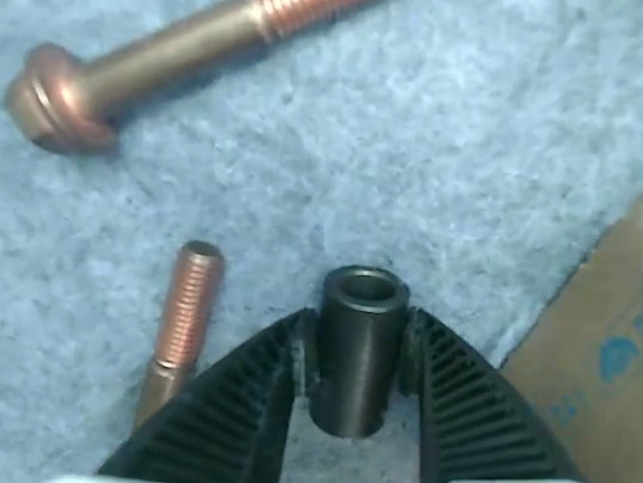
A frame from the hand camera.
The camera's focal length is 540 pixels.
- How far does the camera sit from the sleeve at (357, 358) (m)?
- Approximately 0.111 m.
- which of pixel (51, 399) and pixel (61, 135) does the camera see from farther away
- Pixel (51, 399).
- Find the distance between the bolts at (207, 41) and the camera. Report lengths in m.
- Approximately 0.094 m.
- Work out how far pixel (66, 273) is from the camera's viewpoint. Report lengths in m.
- Approximately 0.127 m.
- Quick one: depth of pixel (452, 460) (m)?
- Approximately 0.083 m.
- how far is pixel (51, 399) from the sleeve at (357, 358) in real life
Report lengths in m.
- Approximately 0.084 m.
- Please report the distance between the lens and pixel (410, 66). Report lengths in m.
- Approximately 0.100 m.
